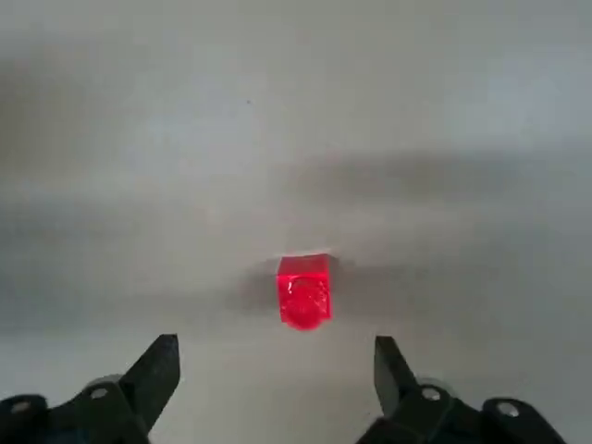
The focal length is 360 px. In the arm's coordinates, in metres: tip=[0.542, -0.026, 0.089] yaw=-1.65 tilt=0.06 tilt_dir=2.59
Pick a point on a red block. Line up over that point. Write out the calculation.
Red block: at (303, 291)
Spot straight below the gripper: (287, 295)
Gap right in the image ≈ 0.010 m
Gap up in the image ≈ 0.002 m
Image right, in the arm's axes = (cos(yaw), sin(yaw)) = (cos(-1.65), sin(-1.65)) = (-0.079, -0.997)
Image up, in the arm's axes = (-sin(yaw), cos(yaw)) = (0.997, -0.079)
Move = gap right × image right + gap up × image up = 0.010 × (-0.079, -0.997) + 0.002 × (0.997, -0.079) = (0.001, -0.010) m
Goal = tip + move = (0.542, -0.026) + (0.001, -0.010) = (0.543, -0.036) m
Length of the move = √(0.001² + (-0.010)²) = 0.010 m
Lined up to begin with (within 0.02 m)? 0.010 < 0.02, so yes
